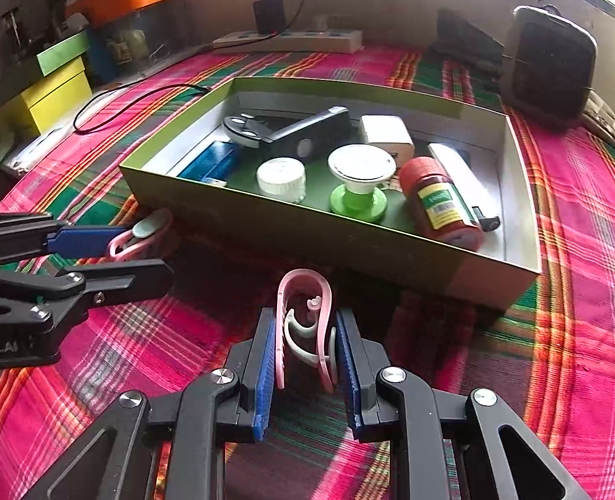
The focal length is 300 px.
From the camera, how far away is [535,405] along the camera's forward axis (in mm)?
96

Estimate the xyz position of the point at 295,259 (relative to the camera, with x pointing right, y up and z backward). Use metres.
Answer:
(-0.006, -0.005, -0.157)

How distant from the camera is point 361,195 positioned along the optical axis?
0.160 metres

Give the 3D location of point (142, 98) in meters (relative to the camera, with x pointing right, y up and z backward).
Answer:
(-0.213, 0.193, -0.313)

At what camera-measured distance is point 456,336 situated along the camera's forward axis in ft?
0.404

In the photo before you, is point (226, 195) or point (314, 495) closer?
point (314, 495)

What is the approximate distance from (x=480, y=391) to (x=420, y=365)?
2.06 inches

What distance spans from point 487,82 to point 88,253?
0.479 meters

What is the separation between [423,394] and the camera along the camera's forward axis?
0.069m

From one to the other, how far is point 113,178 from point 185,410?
23.4 cm

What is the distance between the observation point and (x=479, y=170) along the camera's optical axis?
19.0 centimetres

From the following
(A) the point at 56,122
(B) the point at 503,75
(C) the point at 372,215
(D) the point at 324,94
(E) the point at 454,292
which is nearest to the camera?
(E) the point at 454,292

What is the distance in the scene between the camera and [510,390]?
4.05 inches

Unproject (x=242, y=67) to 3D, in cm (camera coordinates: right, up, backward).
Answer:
(-9.3, 26.2, -37.2)

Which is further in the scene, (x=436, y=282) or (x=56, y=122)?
(x=56, y=122)

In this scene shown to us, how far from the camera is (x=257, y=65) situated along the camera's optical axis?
370mm

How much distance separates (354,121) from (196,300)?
18.5 cm

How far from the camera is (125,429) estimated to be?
0.175ft

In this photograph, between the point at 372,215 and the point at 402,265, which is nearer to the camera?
the point at 402,265

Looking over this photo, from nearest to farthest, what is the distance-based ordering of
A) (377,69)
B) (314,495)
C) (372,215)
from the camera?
(314,495)
(372,215)
(377,69)

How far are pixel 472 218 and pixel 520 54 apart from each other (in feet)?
0.883

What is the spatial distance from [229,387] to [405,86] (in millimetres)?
327

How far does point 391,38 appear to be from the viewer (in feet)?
1.392
